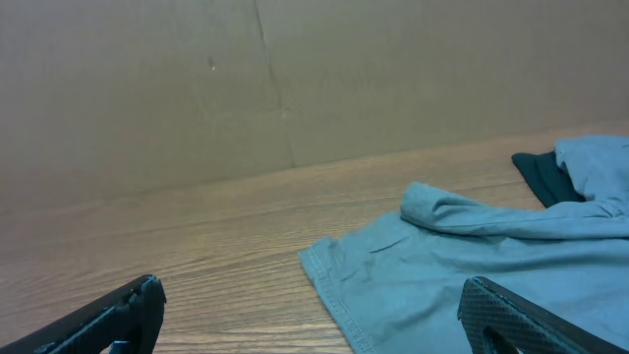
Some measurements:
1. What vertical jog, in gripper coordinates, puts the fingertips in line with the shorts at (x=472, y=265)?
down: 5.8 in
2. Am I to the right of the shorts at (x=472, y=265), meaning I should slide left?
nope
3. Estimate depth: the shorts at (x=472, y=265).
~12.8 in
